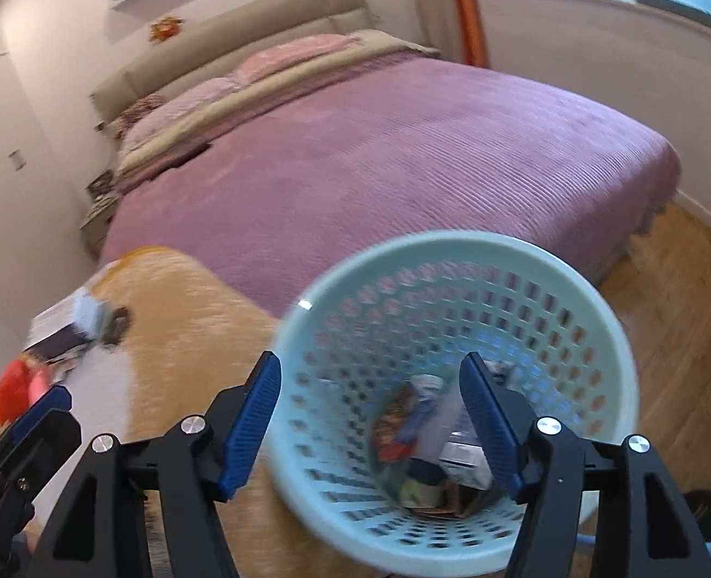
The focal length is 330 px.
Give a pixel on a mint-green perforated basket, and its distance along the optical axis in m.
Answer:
(456, 257), 0.290 m

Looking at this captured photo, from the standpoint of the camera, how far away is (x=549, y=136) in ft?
2.188

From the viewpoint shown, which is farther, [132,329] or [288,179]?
[288,179]

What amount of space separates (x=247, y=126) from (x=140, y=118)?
814 millimetres

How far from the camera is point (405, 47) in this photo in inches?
56.70

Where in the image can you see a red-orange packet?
(11, 392)

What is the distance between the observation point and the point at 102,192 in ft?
5.916

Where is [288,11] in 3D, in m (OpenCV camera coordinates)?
(-0.454, -1.740, 1.536)

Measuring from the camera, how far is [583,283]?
0.714 feet

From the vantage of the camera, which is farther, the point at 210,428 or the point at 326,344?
the point at 326,344

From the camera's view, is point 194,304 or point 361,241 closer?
point 194,304

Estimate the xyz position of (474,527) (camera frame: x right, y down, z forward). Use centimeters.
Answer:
(9.0, 18.8, 20.0)

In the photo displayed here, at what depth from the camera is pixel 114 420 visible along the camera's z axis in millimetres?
222

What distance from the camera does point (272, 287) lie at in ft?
1.859

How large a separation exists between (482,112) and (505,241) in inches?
30.24

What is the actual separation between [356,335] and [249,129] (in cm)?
126.0

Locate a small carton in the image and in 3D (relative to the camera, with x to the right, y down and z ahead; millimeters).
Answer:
(466, 461), at (97, 154, 258)

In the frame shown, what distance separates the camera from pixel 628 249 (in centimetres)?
97.2

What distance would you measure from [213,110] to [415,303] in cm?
146.4

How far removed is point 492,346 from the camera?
34.8 centimetres
